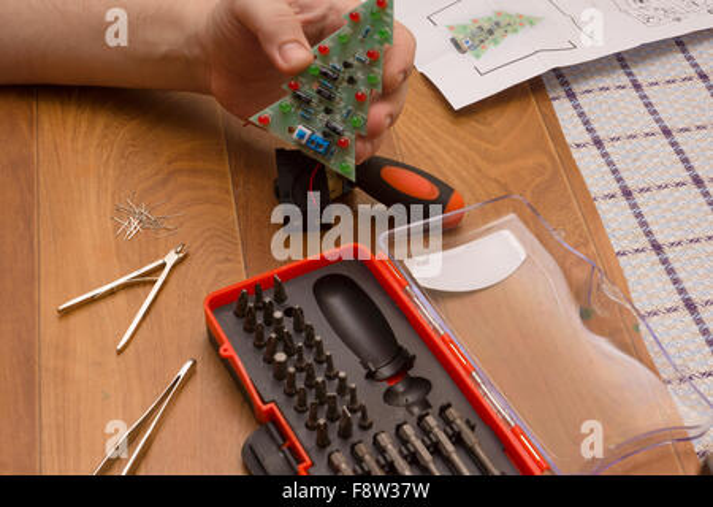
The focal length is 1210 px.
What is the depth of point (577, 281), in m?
0.610
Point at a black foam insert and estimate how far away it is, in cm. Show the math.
Location: (357, 374)
Edge pixels: (230, 304), (515, 469)
Size in the image = √((515 − 230)² + (469 − 304)²) = 329 px
Physical size ≈ 15.7 cm
Distance = focal length × physical size / size in the image = 1210 × 15.7 / 329 = 57.7 cm
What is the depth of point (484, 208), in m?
0.638
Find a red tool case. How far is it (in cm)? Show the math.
Location: (417, 324)
Edge pixels: (205, 301), (547, 466)
Size in the image = √((547 − 205)² + (466 − 301)²) = 380 px
Physical size ≈ 17.9 cm
Distance = focal length × physical size / size in the image = 1210 × 17.9 / 380 = 57.0 cm
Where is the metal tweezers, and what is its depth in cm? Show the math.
Location: (132, 281)
Edge pixels: (59, 312), (187, 254)
Size in the image = √((187 − 59)² + (312 − 254)²) = 141 px
Physical size ≈ 7.2 cm
Distance = focal length × physical size / size in the image = 1210 × 7.2 / 141 = 61.8 cm
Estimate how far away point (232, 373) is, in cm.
57.9
